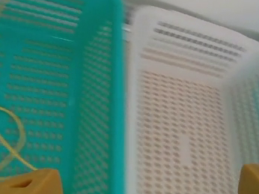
Estimate the distance between the fingertips and the white basket at pixel (185, 150).
37.2 centimetres

